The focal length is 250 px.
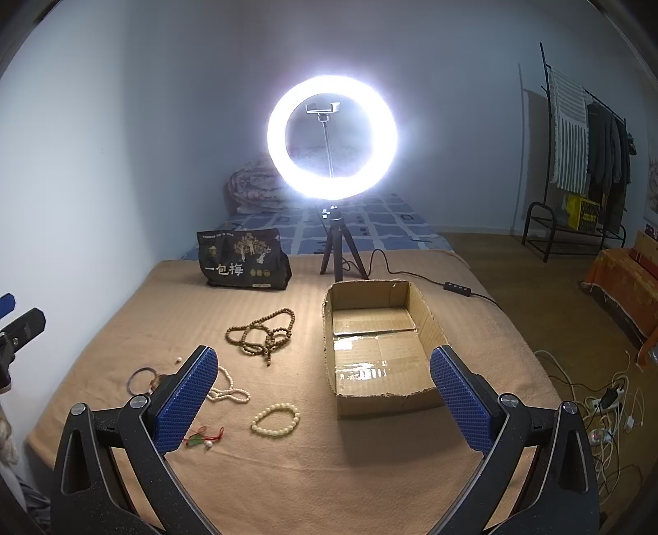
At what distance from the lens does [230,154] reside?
1266mm

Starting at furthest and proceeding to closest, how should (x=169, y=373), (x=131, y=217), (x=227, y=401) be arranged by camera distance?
(x=131, y=217)
(x=169, y=373)
(x=227, y=401)

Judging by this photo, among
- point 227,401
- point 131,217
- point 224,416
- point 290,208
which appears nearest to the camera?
point 224,416

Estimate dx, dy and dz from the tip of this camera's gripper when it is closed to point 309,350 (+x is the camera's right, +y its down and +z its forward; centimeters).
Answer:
(-2.7, 9.7, 29.2)

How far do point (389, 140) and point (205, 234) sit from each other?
1.581 feet

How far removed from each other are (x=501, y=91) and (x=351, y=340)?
85.75 inches

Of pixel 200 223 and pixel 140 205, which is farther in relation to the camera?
pixel 200 223

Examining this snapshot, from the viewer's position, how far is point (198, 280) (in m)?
0.660

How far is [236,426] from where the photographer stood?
29.0cm

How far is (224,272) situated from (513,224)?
2.264 m

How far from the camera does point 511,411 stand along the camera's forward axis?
5.5 cm

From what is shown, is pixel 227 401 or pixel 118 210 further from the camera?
pixel 118 210

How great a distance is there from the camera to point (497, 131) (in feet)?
4.547

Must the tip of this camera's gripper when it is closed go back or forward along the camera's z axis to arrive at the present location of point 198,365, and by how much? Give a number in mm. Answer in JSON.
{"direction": "back", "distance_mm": 42}

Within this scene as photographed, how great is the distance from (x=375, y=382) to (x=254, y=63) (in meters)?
1.906

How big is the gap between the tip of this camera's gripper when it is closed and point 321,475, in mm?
226

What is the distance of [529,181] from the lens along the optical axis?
1524mm

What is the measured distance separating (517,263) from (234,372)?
1.736m

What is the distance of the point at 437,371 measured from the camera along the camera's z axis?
0.098 m

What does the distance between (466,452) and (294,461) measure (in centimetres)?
22.1

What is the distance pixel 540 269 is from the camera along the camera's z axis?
123.8 cm

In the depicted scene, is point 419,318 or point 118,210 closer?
point 419,318

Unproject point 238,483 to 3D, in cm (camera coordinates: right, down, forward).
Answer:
(-10.4, 25.5, 21.5)

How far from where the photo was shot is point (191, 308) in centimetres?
54.3

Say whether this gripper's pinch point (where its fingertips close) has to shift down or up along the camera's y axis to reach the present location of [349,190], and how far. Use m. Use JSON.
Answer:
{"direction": "up", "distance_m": 0.206}

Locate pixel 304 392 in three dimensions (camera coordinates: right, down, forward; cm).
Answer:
(-2.9, 17.6, 34.4)

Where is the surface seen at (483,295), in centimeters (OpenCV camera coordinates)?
(37.4, 5.2, 50.9)
